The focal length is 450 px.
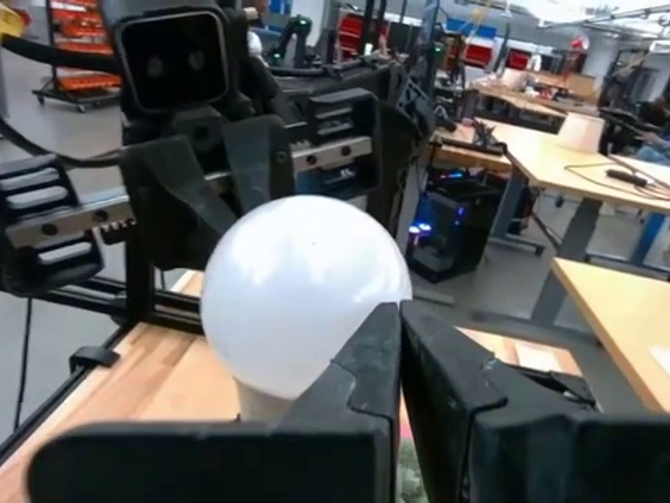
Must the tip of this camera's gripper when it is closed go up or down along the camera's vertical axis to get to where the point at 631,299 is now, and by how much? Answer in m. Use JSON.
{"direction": "down", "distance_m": 0.083}

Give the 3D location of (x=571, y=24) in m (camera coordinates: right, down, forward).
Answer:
(2.135, -2.047, 3.966)

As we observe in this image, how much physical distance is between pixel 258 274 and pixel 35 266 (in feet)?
0.446

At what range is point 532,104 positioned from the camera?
3210 mm

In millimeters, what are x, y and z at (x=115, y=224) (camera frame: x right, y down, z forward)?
(-98, -12, 205)

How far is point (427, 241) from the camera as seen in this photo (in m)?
2.355

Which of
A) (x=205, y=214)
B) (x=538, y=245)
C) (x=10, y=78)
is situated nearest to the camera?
(x=205, y=214)

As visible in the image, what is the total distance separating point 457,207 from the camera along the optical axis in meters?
2.212

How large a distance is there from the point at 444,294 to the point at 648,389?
1583mm

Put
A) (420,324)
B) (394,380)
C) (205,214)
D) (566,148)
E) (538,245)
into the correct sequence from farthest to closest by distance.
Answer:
1. (538,245)
2. (566,148)
3. (205,214)
4. (420,324)
5. (394,380)

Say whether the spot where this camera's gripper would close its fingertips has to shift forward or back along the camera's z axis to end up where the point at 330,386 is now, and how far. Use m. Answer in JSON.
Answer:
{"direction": "back", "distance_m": 0.043}

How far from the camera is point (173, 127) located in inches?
7.66

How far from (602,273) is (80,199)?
109.5cm

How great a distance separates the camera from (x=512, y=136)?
2347mm

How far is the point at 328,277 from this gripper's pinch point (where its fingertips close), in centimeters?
2.1

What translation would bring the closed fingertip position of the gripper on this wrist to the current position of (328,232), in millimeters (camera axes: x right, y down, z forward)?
(-17, -23, 12)

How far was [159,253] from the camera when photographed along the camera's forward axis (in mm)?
199

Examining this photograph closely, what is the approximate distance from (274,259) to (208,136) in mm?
104

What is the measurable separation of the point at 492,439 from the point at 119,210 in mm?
192

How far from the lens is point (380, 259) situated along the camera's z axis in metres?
0.122

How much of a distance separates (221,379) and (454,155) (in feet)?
4.868

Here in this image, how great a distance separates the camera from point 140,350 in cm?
66.4

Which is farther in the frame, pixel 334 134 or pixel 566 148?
pixel 566 148

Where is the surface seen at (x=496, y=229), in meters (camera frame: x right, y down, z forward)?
(1.023, -0.138, 2.835)

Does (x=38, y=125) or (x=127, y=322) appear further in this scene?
(x=38, y=125)

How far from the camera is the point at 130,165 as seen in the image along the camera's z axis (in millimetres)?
185

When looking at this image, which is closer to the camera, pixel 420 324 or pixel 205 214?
pixel 420 324
